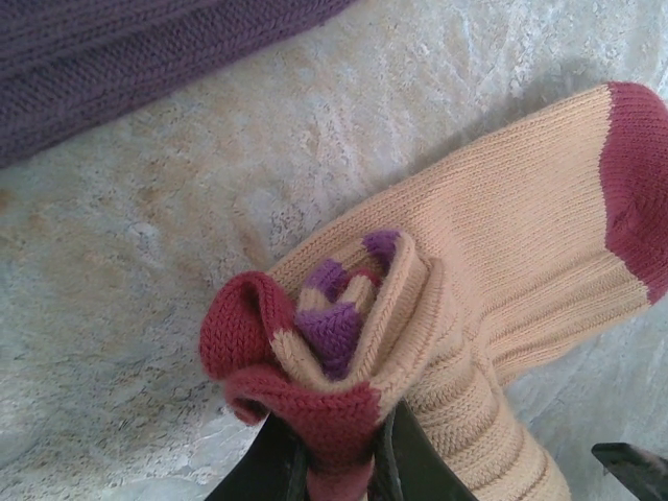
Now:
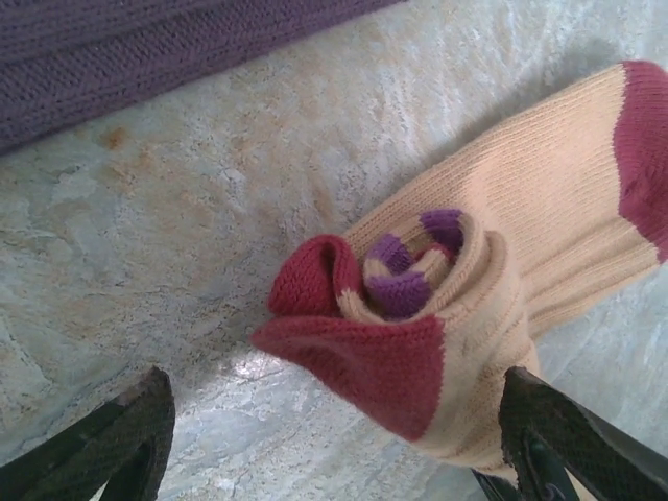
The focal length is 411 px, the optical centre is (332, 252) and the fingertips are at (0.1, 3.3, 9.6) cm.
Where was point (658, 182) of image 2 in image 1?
[649, 214]
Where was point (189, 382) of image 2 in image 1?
[113, 452]
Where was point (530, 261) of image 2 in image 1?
[502, 295]
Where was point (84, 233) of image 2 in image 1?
out of view
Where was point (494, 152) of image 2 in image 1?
[461, 174]
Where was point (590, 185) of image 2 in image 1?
[572, 214]
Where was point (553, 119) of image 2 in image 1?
[529, 140]
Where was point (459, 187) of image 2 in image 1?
[416, 210]
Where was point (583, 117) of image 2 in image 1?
[565, 140]
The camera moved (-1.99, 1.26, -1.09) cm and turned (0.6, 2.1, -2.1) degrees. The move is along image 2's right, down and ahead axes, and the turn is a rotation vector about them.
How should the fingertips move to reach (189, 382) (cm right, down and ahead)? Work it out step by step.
Match in image 1: (113, 452)
Lens distortion: small
Corrected for the turn = (113, 452) rotated by (-0.6, -2.1, 2.1) degrees = (85, 453)
Parallax in x = 85 - 189 = -104 px
Pixels from centre = 85 - 332 = -247 px
Depth = (focal length · move right - pixels from centre · move ahead) / parallax = (411 · (-1.99) - (-247) · (-1.09)) / (-104) = (-817.89 - 269.23) / (-104) = -1087.12 / (-104) = 10.5 cm
Right of the camera = (x - centre x) · depth / focal length = (189 - 332) · 10.5 / 411 = -3.7 cm
Down from the camera = (y - centre y) · depth / focal length = (382 - 252) · 10.5 / 411 = 3.3 cm
Offset = (right, down, depth) - fingertips = (-3.7, 3.3, 10.5) - (0.1, 3.3, 9.6) = (-3.8, 0.0, 0.9) cm
Between the fingers? maybe
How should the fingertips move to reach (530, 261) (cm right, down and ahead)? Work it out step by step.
Match in image 1: (502, 295)
Lens distortion: small
Corrected for the turn = (502, 295) rotated by (-0.6, -2.1, 2.1) degrees = (483, 305)
Parallax in x = 483 - 530 = -47 px
Pixels from centre = 483 - 332 = 151 px
Depth = (focal length · move right - pixels from centre · move ahead) / parallax = (411 · (-1.99) - 151 · (-1.09)) / (-47) = (-817.89 - (-164.59)) / (-47) = -653.3 / (-47) = 13.9 cm
Right of the camera = (x - centre x) · depth / focal length = (530 - 332) · 13.9 / 411 = 6.7 cm
Down from the camera = (y - centre y) · depth / focal length = (261 - 252) · 13.9 / 411 = 0.3 cm
Offset = (right, down, depth) - fingertips = (6.7, 0.3, 13.9) - (0.1, 3.3, 9.6) = (6.6, -3.0, 4.3) cm
Between the fingers? no
